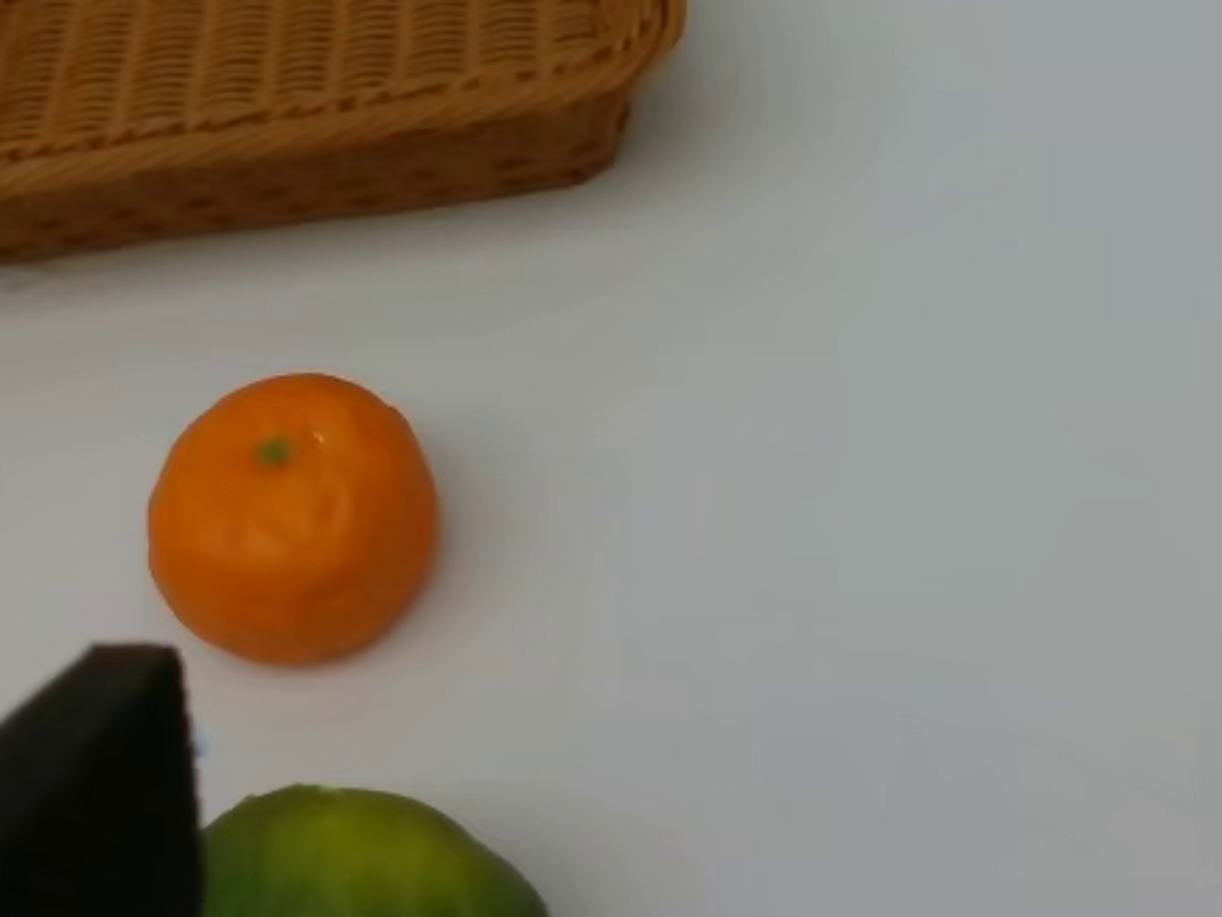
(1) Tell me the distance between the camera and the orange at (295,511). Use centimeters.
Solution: Roughly 41.0cm.
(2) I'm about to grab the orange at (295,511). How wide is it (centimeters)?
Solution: Roughly 7.1cm.
